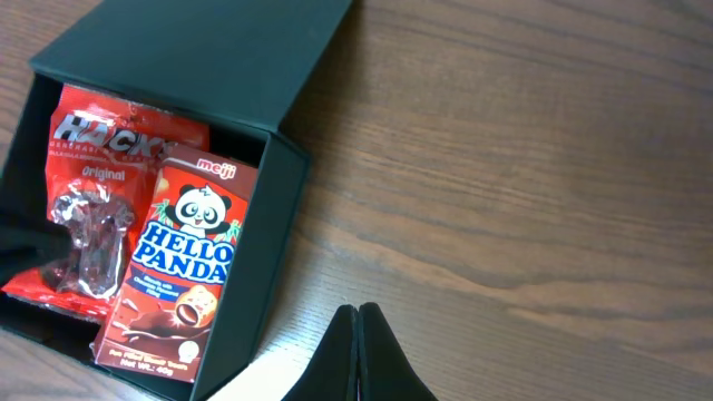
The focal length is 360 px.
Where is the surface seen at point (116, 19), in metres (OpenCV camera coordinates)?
(-0.186, -0.141, 0.282)

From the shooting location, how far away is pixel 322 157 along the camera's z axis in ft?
0.99

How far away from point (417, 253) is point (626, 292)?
149 millimetres

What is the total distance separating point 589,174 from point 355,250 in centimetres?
18.4

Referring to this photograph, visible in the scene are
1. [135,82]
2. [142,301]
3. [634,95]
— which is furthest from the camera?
[634,95]

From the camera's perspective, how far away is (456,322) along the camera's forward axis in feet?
0.89

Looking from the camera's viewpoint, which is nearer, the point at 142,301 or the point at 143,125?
the point at 142,301

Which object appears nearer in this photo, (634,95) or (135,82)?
(135,82)

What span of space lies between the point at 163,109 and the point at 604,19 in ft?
1.09

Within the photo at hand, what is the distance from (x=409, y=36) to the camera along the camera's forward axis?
0.980 ft

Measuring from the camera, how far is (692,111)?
0.847 feet

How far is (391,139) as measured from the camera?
293 millimetres

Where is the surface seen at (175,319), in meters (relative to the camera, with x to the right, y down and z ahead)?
(-0.108, 0.074, 0.219)

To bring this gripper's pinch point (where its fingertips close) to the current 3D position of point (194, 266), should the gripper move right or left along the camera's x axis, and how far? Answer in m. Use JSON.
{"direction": "left", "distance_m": 0.098}

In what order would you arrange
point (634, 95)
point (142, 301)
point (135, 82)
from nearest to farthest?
point (142, 301) < point (135, 82) < point (634, 95)

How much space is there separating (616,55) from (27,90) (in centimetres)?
53.3

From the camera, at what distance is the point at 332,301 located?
11.33 inches

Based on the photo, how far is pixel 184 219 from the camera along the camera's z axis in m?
0.22

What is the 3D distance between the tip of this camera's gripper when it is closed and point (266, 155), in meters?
0.15

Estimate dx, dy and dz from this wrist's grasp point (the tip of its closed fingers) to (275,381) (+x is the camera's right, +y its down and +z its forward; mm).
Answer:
(-62, 113, 195)

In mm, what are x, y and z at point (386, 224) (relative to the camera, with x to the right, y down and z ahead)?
(26, 21, 287)

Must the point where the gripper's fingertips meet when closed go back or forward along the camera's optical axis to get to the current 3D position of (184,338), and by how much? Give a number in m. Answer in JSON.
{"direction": "forward", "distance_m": 0.126}

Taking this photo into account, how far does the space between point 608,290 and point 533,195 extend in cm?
8.4

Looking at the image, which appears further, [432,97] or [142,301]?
[432,97]

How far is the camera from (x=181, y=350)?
220 mm

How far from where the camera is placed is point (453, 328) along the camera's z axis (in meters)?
0.27
